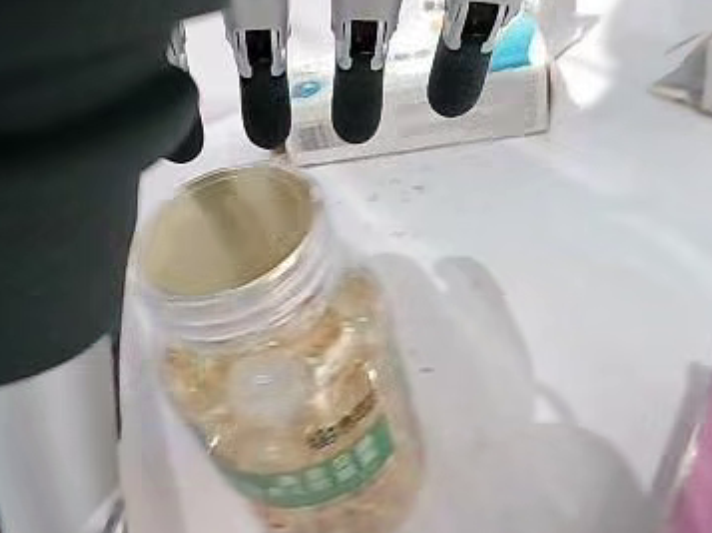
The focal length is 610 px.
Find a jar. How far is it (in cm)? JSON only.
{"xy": [282, 372], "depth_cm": 12.3}
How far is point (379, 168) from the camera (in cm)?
29.2
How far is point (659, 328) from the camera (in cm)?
19.7
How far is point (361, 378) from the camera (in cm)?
13.2
